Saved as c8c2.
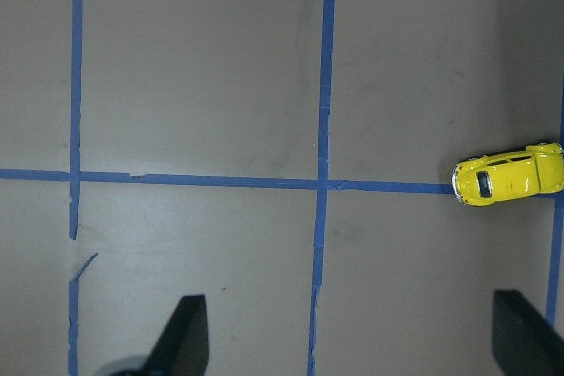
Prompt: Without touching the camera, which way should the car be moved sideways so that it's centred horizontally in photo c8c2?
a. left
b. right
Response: a

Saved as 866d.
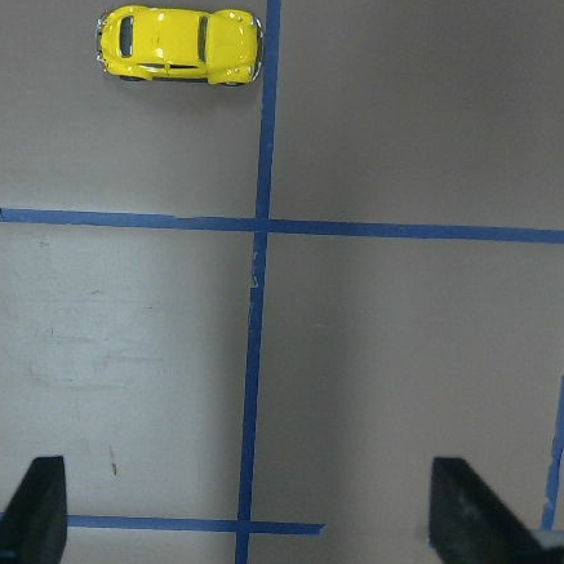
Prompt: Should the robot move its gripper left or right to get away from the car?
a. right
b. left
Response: a

